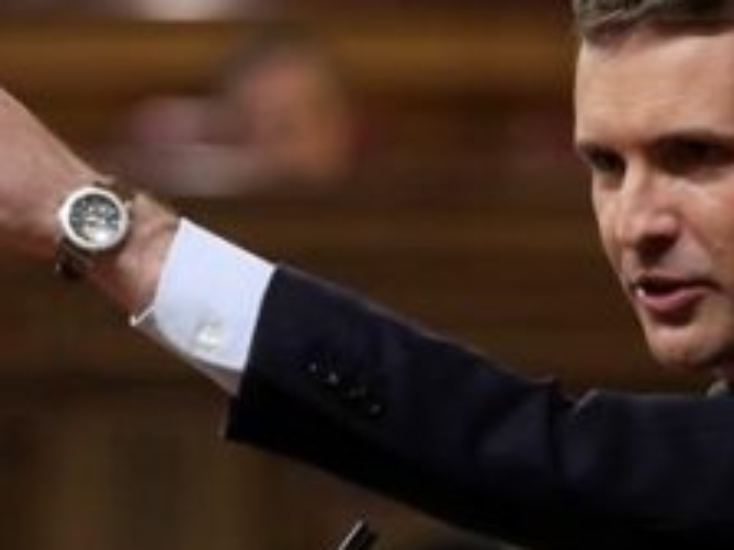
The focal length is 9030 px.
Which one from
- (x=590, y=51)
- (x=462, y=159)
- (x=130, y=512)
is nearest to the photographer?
(x=590, y=51)

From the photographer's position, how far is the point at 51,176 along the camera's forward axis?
503cm

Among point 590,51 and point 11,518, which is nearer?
point 590,51

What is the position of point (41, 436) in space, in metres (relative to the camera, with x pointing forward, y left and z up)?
(13.72, 0.50, -0.25)

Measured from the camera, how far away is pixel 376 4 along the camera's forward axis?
2031 centimetres

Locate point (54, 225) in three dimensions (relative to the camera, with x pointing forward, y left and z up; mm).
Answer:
(5032, 174, 28)

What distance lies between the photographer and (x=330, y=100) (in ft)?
55.4

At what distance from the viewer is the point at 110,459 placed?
44.9 ft

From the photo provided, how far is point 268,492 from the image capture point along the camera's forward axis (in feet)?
44.6

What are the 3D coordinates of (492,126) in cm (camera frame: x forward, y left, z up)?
(2035, -28, 33)

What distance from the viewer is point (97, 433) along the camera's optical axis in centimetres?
1371

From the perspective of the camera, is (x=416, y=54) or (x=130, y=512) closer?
(x=130, y=512)

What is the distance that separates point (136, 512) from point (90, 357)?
257 millimetres

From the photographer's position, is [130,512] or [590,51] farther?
[130,512]

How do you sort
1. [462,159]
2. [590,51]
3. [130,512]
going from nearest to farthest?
1. [590,51]
2. [130,512]
3. [462,159]

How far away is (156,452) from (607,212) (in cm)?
821

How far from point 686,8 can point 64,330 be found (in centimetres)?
835

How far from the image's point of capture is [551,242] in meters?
14.0

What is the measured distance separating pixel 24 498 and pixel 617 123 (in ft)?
27.2

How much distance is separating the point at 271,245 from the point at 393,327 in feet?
28.6

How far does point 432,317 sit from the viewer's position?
13915mm

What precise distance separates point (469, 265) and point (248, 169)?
105cm

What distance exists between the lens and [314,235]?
1390 centimetres
